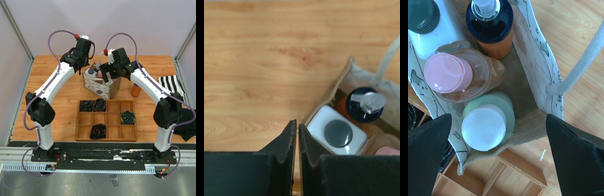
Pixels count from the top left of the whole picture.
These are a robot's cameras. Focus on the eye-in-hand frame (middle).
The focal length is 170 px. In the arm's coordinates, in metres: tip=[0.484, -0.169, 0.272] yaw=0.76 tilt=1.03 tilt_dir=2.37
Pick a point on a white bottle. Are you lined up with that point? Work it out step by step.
White bottle: at (338, 134)
Going straight down, the gripper lands at: (305, 129)
Gap right in the image ≈ 0.047 m
Gap up in the image ≈ -0.007 m
Image right, in the arm's axes = (cos(yaw), sin(yaw)) = (cos(0.76), sin(0.76)) = (0.725, 0.689)
Image up, in the arm's axes = (-sin(yaw), cos(yaw)) = (-0.689, 0.725)
Move = gap right * image right + gap up * image up = 0.047 * (0.725, 0.689) + (-0.007) * (-0.689, 0.725) = (0.039, 0.027) m
New position = tip + move = (0.484, -0.169) + (0.039, 0.027) = (0.523, -0.142) m
Length of the move = sqrt(0.039^2 + 0.027^2) = 0.047 m
Lined up (within 0.02 m)? 0.047 >= 0.02, so no
